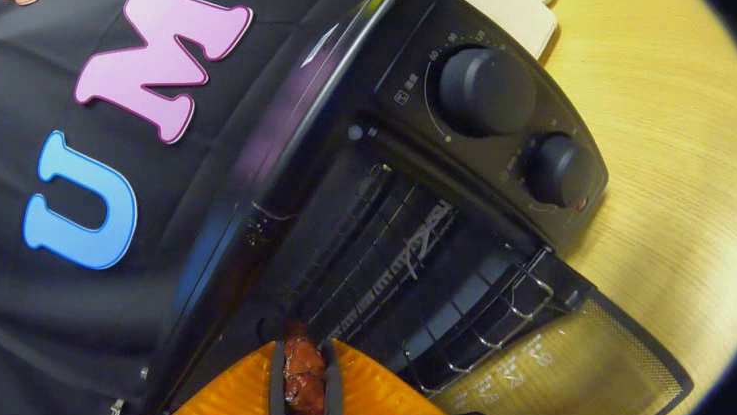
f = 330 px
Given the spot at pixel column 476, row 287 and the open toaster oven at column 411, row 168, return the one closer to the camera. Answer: open toaster oven at column 411, row 168
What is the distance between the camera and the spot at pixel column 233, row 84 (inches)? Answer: 22.5
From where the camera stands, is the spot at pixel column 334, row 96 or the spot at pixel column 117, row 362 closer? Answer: spot at pixel column 334, row 96
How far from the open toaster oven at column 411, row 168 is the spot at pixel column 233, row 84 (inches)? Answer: 23.3
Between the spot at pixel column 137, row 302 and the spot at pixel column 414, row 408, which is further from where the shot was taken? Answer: spot at pixel column 137, row 302
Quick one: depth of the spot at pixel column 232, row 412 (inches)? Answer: 2.9
